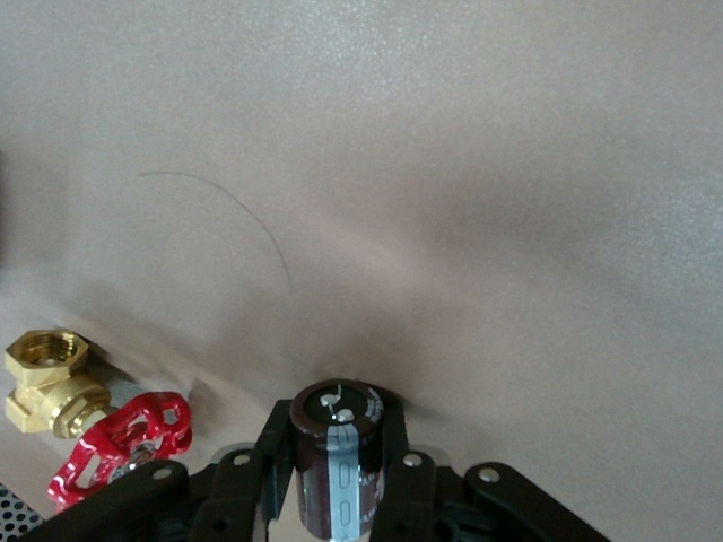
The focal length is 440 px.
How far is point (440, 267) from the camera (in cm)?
13.4
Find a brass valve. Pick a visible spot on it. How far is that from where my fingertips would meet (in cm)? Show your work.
Where the fingertips would meet: at (337, 441), depth ≈ 16.4 cm
Brass valve: at (57, 398), depth ≈ 16.3 cm
Ahead = object depth - fingertip depth = 16.3 - 16.4 = -0.1 cm
Right of the fingertips ≈ -10.5 cm
Down from the fingertips ≈ -1.6 cm
Distance = √(ahead² + right² + down²) = √((-0.1)² + (-10.5)² + (-1.6)²) = 10.6 cm
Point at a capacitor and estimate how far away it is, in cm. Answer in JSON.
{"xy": [334, 412], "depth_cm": 13.9}
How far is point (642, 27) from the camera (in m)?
0.103
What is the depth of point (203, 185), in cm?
14.4
